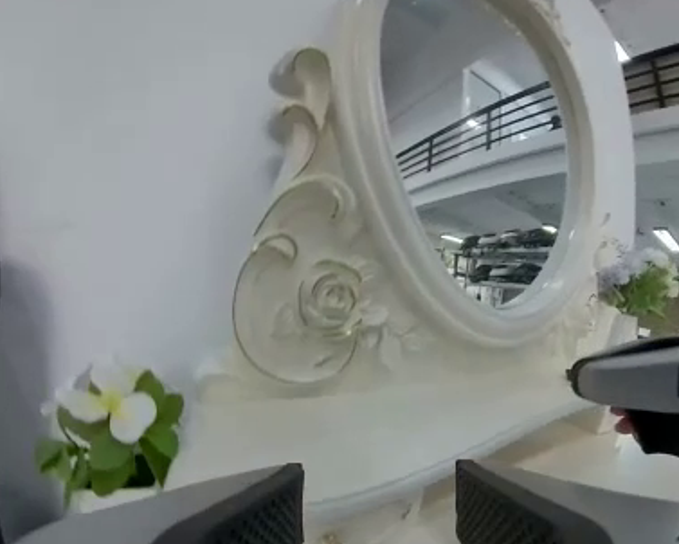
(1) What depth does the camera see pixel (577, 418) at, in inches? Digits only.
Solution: 12.2
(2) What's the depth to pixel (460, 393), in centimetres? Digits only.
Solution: 27.5
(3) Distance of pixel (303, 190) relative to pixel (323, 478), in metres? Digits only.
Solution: 0.222
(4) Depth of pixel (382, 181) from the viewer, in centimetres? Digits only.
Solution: 25.3
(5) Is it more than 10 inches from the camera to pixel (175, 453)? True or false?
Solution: False
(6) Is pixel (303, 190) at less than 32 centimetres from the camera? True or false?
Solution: True
